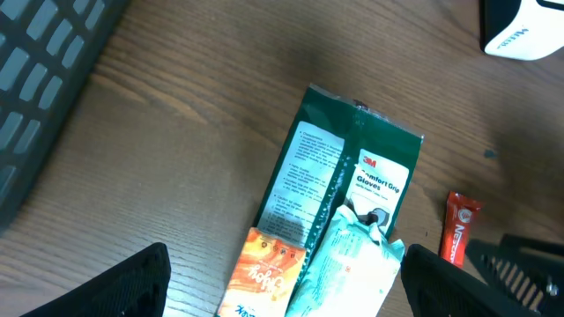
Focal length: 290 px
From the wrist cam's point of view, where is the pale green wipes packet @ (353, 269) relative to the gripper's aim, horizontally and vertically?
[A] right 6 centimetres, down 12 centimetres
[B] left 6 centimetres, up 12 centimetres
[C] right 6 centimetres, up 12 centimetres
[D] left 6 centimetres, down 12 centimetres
[A]

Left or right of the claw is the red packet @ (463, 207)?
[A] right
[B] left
[A]

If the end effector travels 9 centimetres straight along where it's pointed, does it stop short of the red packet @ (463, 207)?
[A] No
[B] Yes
[B]

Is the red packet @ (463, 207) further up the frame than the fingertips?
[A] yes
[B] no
[A]

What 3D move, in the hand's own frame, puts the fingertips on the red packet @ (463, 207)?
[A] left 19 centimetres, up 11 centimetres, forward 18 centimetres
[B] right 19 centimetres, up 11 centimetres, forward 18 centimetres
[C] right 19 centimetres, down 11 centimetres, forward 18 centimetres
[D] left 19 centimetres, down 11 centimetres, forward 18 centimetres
[C]

